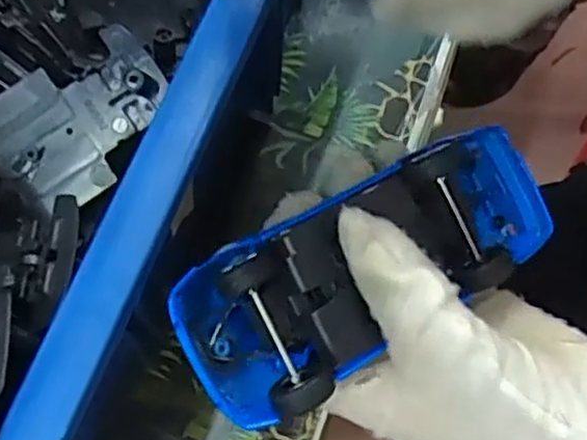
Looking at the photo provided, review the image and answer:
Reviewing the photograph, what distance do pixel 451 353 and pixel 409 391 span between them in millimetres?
23

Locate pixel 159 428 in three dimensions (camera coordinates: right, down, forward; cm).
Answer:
(-5.5, 8.5, 29.4)

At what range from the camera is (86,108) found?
0.844 ft

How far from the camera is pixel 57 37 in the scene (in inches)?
10.59

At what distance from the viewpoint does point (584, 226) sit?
670 mm

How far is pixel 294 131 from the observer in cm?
34.2

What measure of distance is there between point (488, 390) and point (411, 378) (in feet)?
0.076

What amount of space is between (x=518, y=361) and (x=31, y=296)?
0.475 ft

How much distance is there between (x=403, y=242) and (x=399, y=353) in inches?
1.35

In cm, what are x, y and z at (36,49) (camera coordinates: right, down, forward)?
(-9.6, -6.4, 27.2)

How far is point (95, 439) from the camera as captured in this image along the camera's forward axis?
0.296 m

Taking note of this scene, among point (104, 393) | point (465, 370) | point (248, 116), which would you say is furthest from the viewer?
point (248, 116)

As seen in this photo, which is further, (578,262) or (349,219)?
(578,262)

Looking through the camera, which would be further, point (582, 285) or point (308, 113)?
point (582, 285)

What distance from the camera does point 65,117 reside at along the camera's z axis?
0.844ft

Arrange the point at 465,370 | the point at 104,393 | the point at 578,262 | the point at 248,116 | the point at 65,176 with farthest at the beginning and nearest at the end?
the point at 578,262 > the point at 248,116 > the point at 104,393 > the point at 65,176 > the point at 465,370

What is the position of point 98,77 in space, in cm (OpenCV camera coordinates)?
(-6.9, -5.1, 25.7)

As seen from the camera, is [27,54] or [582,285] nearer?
[27,54]

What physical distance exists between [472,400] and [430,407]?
14 millimetres

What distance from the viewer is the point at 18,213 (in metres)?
0.256

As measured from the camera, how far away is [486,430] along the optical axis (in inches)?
8.54

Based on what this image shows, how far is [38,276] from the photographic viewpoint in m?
0.213

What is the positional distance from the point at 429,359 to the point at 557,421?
0.138 feet
